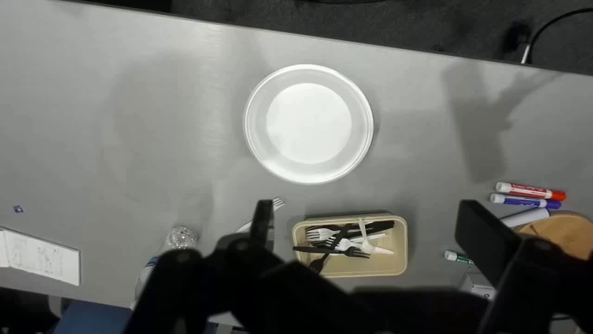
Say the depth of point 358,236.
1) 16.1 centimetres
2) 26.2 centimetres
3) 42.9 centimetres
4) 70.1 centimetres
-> 4
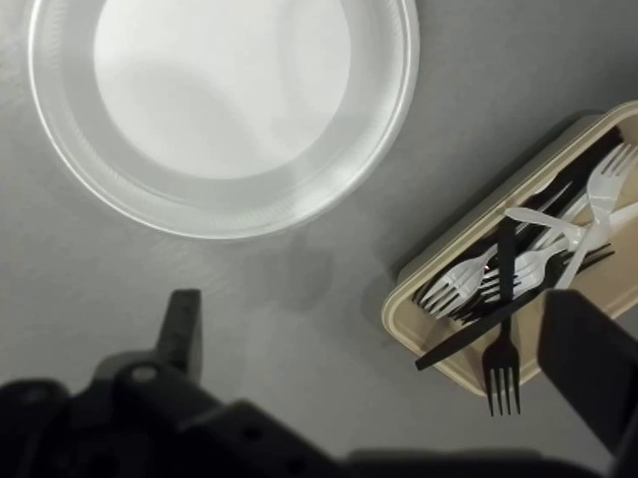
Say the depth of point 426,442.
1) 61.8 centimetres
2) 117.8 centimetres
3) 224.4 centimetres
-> 1
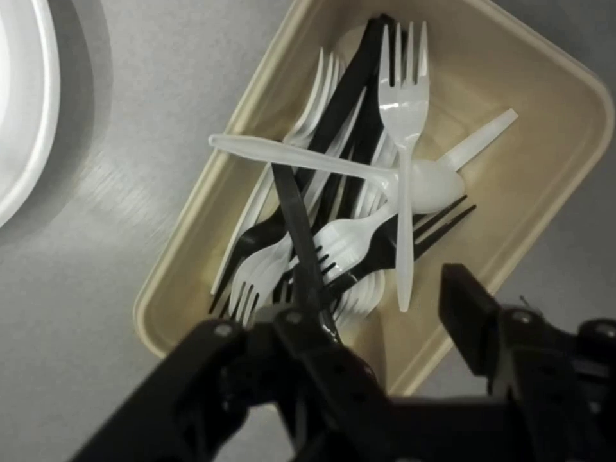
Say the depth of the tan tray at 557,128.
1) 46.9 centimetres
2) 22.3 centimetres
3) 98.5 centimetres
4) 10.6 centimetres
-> 2
